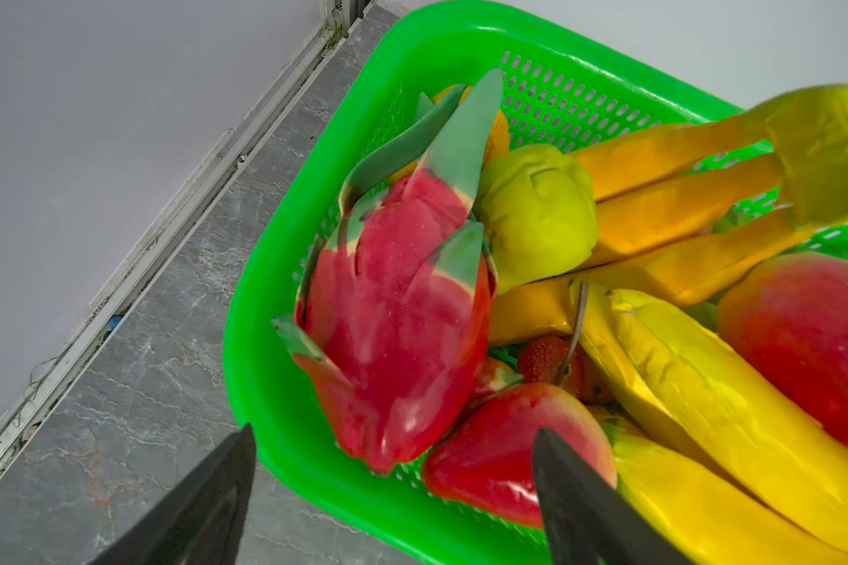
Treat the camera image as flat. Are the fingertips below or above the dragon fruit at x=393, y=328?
Below.
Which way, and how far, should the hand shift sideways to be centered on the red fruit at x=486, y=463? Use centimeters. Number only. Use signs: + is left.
-4.0
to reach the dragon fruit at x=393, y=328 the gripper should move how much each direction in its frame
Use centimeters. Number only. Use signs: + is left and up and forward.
[-0.5, 0.9, 4.2]
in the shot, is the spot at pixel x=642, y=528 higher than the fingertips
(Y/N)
N.
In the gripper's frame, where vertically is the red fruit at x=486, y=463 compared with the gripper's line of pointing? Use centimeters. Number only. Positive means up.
-3.6
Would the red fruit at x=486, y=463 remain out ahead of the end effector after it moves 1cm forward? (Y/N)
Y.
